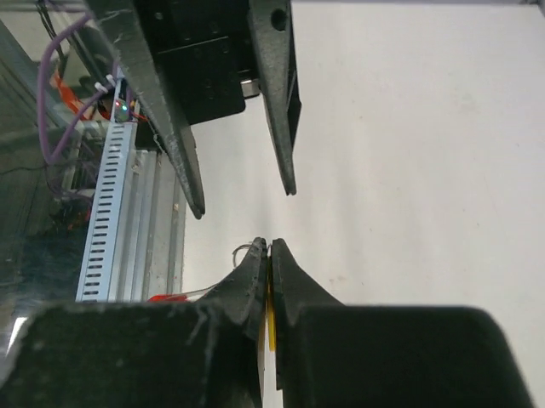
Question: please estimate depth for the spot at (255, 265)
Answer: about 10.8 cm

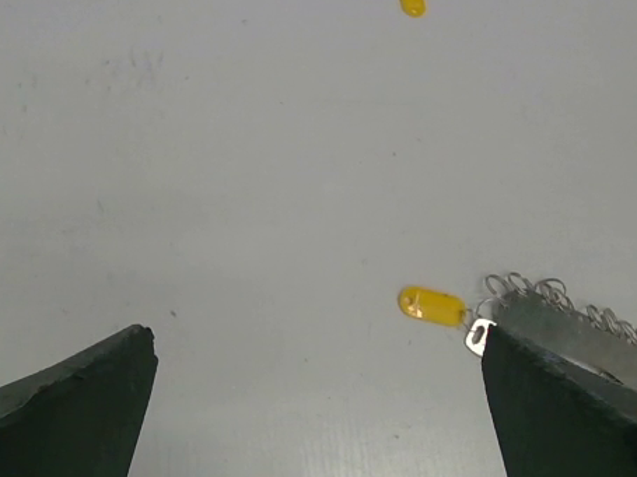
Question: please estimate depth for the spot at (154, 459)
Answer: about 31.0 cm

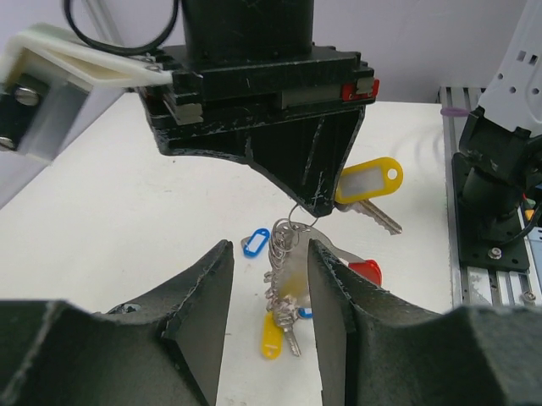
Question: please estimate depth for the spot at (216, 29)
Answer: about 12.4 cm

